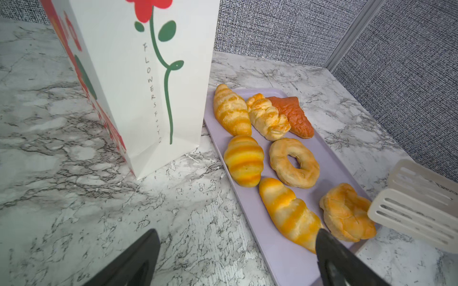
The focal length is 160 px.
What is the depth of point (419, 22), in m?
0.51
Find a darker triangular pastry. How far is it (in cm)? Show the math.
Position in the image: (292, 116)
Endpoints: (282, 98), (309, 138)
Size in the image = √((309 − 282)² + (138 − 98)²) = 48 px
Physical size ≈ 11.0 cm
Depth = focal length × physical size ÷ size in the image = 160 × 11.0 ÷ 48 = 36.7 cm
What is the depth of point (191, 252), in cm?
20.1
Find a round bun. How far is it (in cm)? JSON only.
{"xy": [347, 212], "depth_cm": 25.1}
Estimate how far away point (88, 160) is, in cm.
22.5
